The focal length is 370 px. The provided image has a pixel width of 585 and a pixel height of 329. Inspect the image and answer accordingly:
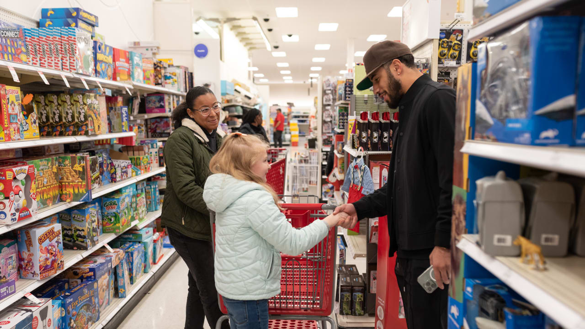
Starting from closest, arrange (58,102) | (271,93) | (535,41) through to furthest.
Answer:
(535,41) < (58,102) < (271,93)

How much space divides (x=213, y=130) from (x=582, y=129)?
93.9 inches

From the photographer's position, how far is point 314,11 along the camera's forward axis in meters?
9.59

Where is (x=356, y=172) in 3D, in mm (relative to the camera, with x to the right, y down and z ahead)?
(524, 62, 3055)

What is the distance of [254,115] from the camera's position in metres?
6.50

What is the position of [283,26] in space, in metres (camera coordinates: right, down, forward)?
(-0.27, -4.19, 11.27)

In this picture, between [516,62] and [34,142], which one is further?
[34,142]

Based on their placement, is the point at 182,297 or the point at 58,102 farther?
the point at 182,297

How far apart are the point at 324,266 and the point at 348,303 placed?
1331 mm

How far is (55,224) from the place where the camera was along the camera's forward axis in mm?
2535

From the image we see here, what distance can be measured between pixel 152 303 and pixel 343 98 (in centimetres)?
350

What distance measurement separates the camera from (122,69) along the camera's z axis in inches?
138

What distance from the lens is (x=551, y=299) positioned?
781 mm

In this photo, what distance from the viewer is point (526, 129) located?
0.86 meters

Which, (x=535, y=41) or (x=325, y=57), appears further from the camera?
(x=325, y=57)

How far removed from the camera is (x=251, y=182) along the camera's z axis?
70.1 inches

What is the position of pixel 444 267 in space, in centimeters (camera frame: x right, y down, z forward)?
(59, 40, 144)

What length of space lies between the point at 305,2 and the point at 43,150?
24.0ft

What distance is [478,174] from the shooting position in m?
1.14

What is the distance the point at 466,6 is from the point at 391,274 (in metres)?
2.00

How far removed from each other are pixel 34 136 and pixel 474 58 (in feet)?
10.5

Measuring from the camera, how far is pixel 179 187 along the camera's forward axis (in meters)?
2.38

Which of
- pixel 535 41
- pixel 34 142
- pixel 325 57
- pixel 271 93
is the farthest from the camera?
pixel 271 93
